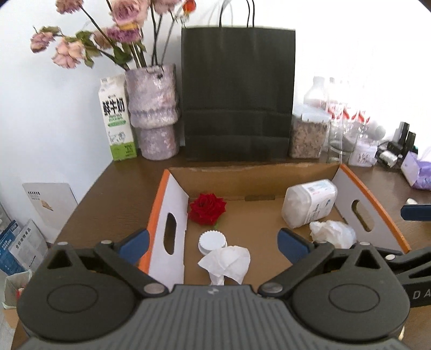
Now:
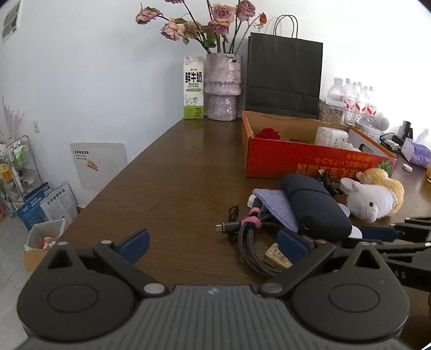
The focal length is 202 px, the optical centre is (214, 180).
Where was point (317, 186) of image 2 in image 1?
out of view
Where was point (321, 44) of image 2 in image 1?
[292, 31]
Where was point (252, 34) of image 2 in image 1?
[183, 30]
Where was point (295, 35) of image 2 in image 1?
[251, 21]
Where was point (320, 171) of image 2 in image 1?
hidden
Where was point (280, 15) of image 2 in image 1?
out of view
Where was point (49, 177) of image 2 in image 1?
[15, 215]
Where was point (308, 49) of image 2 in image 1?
[272, 41]
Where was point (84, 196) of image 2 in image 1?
[49, 232]
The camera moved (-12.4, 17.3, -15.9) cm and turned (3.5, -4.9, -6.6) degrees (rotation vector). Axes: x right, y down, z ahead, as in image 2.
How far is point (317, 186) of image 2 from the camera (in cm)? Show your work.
Same point in image 1: out of view, so can't triangulate
Depth by eye: about 25.6 cm
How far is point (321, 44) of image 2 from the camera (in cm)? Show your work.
Same point in image 1: (292, 31)
Lens distortion: too large to triangulate
Depth by eye: about 47.4 cm
